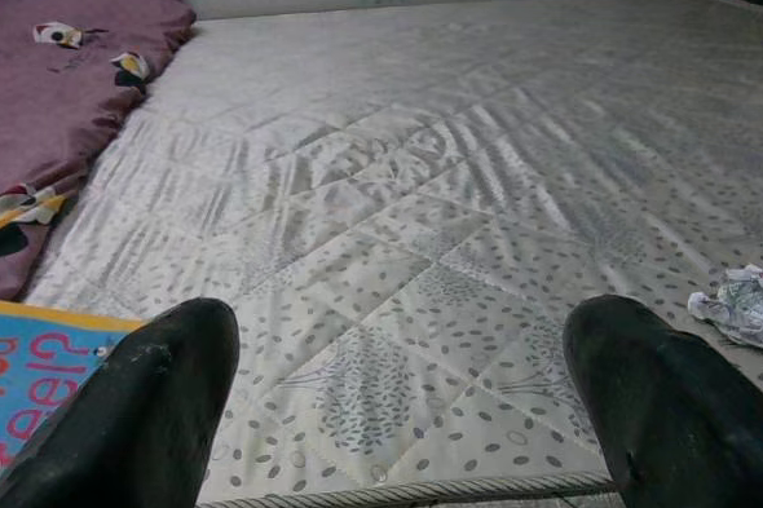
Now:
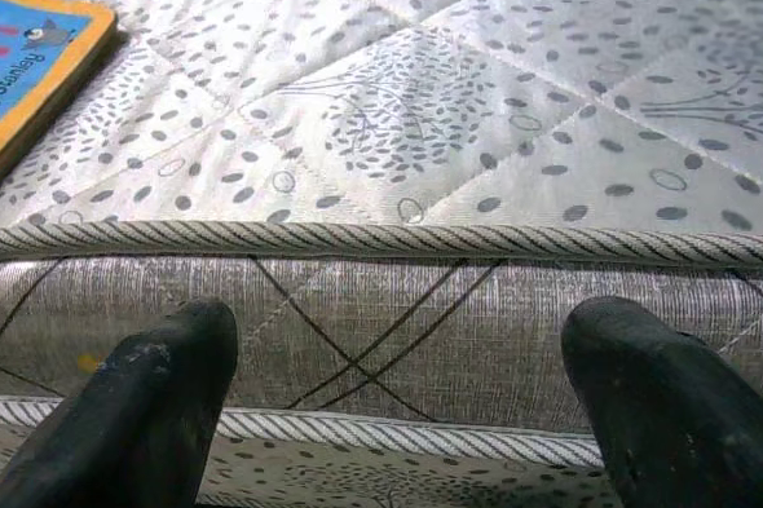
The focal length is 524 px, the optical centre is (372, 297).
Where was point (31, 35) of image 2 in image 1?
[98, 353]
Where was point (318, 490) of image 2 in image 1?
out of view
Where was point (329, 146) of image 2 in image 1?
[321, 430]
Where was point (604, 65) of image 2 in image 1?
[475, 355]
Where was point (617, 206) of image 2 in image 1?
[492, 459]
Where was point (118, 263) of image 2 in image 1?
out of view
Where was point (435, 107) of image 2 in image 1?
[381, 395]
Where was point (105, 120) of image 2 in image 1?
hidden
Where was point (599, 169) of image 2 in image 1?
[480, 434]
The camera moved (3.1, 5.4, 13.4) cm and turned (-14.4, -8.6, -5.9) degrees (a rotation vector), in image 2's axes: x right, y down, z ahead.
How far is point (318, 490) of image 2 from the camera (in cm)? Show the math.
In image 1: out of view, so can't triangulate
Depth by eye ≈ 25.9 cm
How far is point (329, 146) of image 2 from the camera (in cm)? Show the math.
In image 1: (321, 430)
Lens distortion: small
With the camera's turn undone = (321, 430) rotated by (14.4, 8.6, 5.9) degrees = (394, 294)
Shift in y = 294 - 146 = 148 px
Pixels from centre = 294 - 297 = -3 px
Depth = (focal length · move down - pixels from centre · move ahead) / shift = (524 · 5.4 - (-3) · 13.4) / 148 = (2829.6 - (-40.2)) / 148 = 2869.8 / 148 = 19.4 cm
